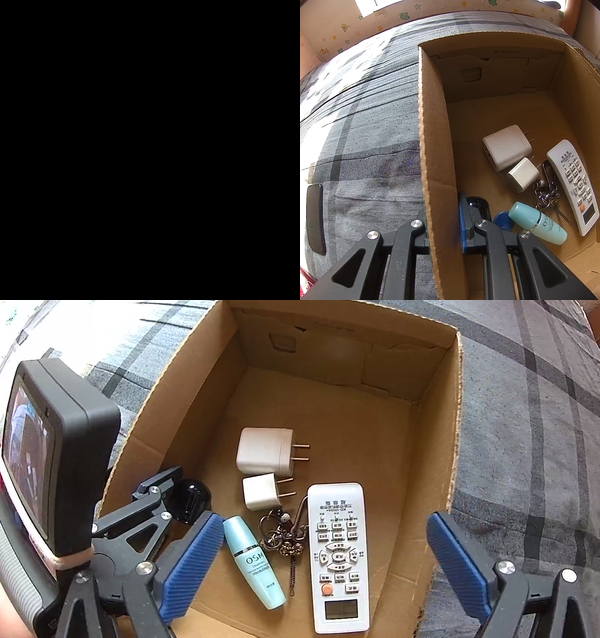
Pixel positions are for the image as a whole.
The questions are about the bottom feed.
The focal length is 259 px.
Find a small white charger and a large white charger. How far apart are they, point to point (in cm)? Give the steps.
Small white charger: pixel (259, 492), depth ≈ 21.3 cm
Large white charger: pixel (266, 451), depth ≈ 22.6 cm
Difference in the image plane ≈ 3.5 cm
Depth difference = 22.6 − 21.3 = 1.3 cm
Distance = √(difference in the image plane² + depth difference²) = √(3.5² + 1.3²) = 3.7 cm
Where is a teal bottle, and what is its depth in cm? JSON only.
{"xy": [254, 561], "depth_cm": 18.9}
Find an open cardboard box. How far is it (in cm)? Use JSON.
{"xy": [452, 422], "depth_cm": 15.3}
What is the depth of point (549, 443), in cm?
26.5
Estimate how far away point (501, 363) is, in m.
0.32
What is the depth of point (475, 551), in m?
0.08
